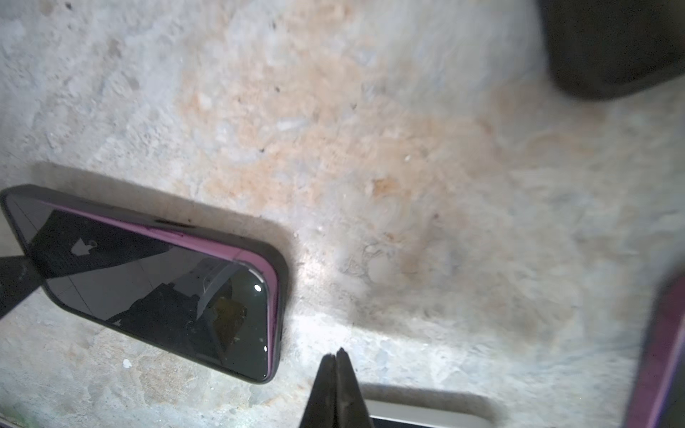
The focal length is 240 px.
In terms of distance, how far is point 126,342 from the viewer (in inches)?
6.21

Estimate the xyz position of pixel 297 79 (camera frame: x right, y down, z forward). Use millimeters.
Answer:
(-12, -50, 85)

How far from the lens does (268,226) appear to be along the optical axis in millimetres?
106

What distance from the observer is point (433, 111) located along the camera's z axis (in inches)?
3.07

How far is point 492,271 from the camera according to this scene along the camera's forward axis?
89 mm

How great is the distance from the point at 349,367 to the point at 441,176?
0.070 m

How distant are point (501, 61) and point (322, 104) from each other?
0.055 metres

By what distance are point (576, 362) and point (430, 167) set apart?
0.294 ft

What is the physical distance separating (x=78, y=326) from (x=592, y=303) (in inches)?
11.09

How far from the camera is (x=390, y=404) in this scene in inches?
4.43

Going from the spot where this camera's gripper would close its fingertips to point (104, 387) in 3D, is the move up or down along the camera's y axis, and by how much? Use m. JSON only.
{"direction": "down", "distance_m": 0.062}

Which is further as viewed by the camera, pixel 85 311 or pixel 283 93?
pixel 85 311

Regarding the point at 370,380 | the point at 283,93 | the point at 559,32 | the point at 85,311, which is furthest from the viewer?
the point at 85,311

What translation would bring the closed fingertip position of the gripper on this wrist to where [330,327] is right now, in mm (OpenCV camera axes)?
(1, -8, 20)

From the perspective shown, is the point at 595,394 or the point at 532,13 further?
the point at 595,394

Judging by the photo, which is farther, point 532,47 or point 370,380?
point 370,380

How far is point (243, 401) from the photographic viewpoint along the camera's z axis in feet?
0.482

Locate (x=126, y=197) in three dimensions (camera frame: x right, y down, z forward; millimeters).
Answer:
(-102, -16, 120)

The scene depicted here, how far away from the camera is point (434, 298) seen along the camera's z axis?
0.319ft

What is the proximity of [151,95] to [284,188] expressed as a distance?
0.220ft

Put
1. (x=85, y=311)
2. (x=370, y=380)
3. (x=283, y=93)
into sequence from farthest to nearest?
(x=85, y=311) > (x=370, y=380) > (x=283, y=93)

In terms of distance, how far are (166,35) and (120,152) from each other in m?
0.054

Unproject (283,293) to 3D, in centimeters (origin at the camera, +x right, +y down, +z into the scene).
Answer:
(-2.1, 2.6, 10.8)

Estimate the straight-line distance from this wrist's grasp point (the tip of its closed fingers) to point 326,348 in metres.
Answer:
0.025

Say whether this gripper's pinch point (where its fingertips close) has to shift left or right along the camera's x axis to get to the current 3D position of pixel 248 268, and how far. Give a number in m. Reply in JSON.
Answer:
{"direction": "left", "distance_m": 0.031}

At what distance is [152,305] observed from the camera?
0.389 ft

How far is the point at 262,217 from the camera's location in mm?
105
